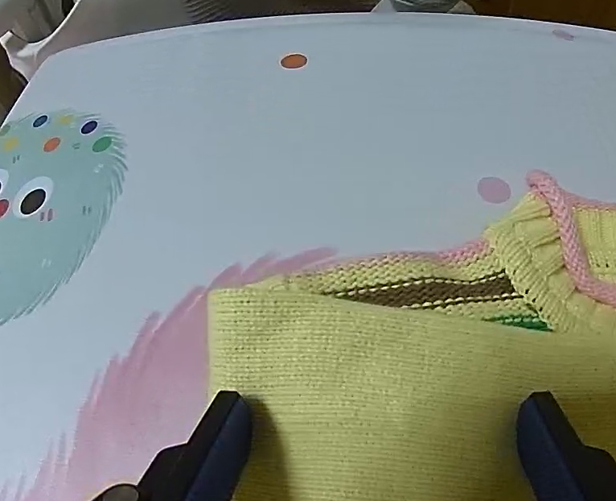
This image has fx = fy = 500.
Question: At which pixel can you see a yellow knit sweater, and how far away, in centimeters? Write "not visible" for anything that's not in the picture.
Answer: 460,359, 12 cm

Question: Find the distance between the spot at 72,482 and the spot at 496,372. Measure in centimeters. Round it.
Answer: Roughly 13 cm in a straight line.

